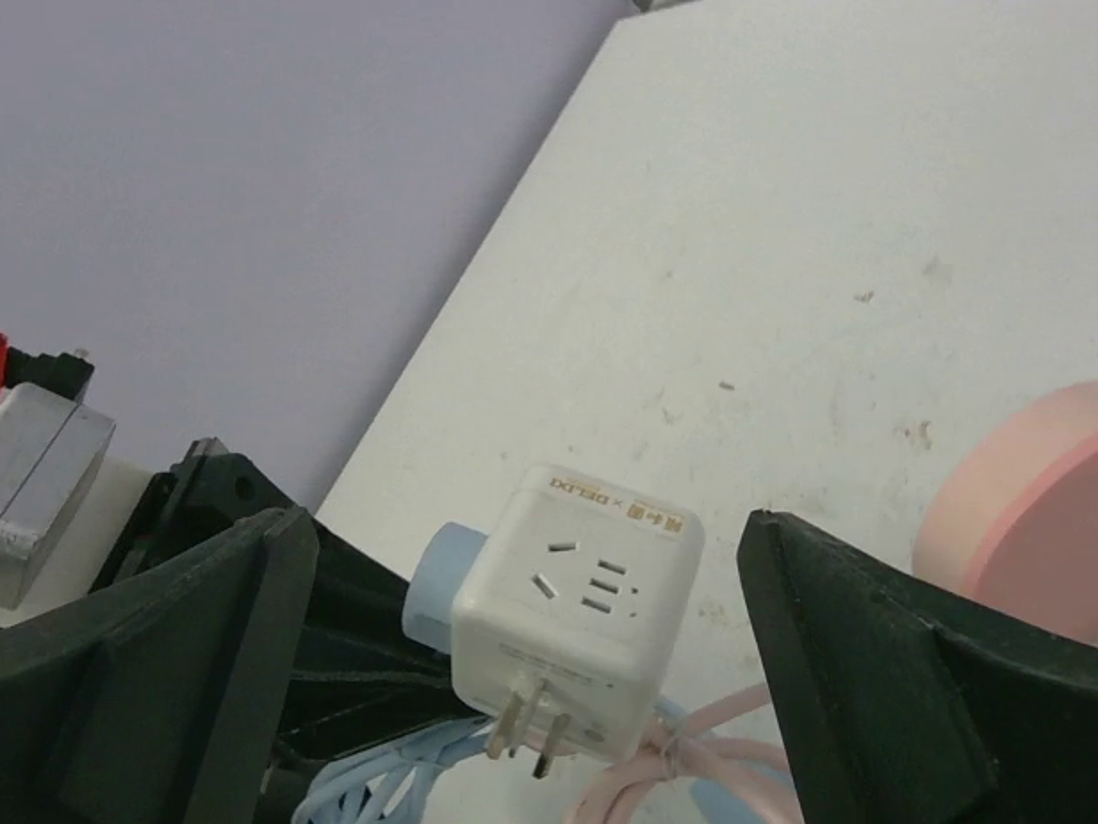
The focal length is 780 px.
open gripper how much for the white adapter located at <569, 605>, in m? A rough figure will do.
Something like 0.05 m.
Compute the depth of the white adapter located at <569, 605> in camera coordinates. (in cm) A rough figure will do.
19 cm.
